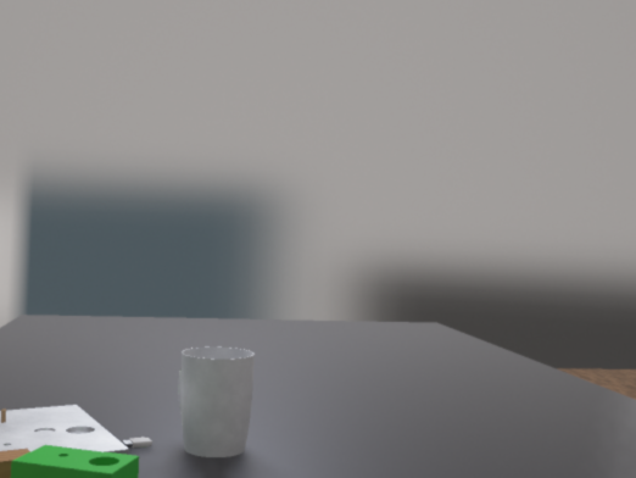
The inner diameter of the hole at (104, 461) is 28 mm.
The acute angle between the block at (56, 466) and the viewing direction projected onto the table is 78°.
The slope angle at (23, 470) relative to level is 90°.
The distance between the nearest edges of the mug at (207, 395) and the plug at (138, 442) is 37 mm.
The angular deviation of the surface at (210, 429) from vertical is 6°.
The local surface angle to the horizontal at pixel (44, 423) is 2°.
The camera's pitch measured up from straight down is 89°.
